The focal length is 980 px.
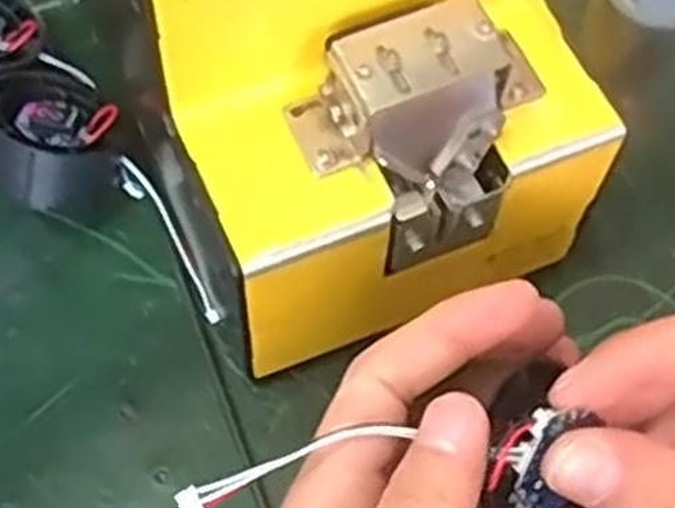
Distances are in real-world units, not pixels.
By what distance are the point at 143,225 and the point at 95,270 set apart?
0.98 inches

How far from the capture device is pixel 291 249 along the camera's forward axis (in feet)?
0.901

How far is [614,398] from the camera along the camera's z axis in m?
0.228

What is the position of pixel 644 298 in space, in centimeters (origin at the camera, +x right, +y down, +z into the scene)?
(11.0, 1.7, 35.7)

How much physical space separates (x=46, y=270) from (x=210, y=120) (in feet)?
0.369

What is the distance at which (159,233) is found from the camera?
367 mm

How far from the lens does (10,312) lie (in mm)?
349

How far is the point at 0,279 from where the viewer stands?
35.6 cm

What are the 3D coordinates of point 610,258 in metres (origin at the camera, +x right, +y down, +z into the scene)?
(0.101, 0.003, 0.370)

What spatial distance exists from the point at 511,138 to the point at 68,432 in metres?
0.171

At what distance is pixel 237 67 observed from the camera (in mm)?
286

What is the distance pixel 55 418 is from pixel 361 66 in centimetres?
15.6

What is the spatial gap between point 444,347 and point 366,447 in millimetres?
31

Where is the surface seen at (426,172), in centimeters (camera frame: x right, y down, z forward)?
(2.5, -2.2, 29.0)

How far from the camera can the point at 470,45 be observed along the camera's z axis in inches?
10.93

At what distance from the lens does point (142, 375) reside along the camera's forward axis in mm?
336

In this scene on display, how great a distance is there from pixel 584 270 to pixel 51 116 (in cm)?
20.1

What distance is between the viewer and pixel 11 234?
0.363 meters
